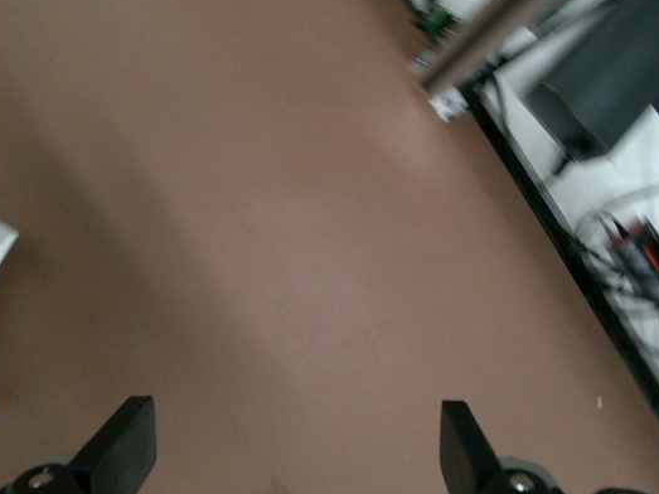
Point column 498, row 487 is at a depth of 105 mm.
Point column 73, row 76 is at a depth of 497 mm.
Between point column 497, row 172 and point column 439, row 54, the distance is 159 mm.
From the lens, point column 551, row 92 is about 460 mm away.
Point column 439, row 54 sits 512 mm from the camera.
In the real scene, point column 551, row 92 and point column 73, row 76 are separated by 479 mm, point to point.
